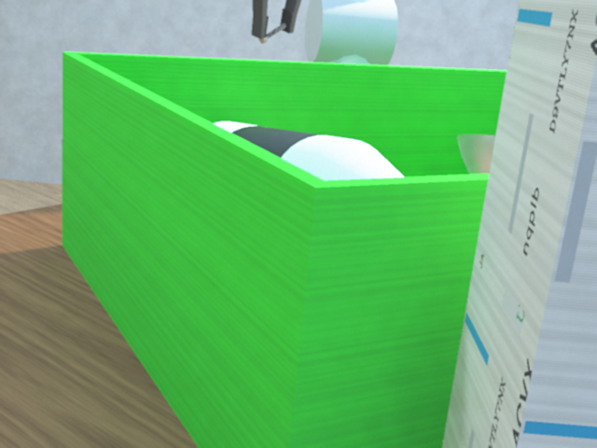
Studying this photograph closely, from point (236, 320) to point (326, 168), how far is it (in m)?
0.12

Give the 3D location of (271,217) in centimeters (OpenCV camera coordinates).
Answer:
(-0.8, -0.2, 22.3)

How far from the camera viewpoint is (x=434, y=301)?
23.3 centimetres

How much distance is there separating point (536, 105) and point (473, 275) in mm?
57

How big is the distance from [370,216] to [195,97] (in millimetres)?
301

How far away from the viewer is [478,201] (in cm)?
22.9

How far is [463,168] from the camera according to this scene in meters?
0.62

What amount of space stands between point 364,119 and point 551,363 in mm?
414

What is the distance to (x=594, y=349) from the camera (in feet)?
0.51

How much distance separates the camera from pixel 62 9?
9.774ft

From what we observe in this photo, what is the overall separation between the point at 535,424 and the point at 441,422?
9.6 centimetres

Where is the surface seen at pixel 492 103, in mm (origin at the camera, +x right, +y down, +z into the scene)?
(155, -96, 610)

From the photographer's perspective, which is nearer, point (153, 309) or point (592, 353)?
point (592, 353)

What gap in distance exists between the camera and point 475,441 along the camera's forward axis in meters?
0.19

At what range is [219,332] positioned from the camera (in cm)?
26.4

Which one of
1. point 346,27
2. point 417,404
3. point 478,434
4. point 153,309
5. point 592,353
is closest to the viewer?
point 592,353

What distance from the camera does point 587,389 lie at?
0.515 ft

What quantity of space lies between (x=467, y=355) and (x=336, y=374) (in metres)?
0.04

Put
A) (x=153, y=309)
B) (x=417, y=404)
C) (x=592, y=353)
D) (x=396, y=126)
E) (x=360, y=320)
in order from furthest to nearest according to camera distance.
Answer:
(x=396, y=126) → (x=153, y=309) → (x=417, y=404) → (x=360, y=320) → (x=592, y=353)

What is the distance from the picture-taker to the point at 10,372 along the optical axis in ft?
1.08

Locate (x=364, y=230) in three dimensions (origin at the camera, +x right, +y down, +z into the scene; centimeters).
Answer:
(1.8, 0.2, 21.2)
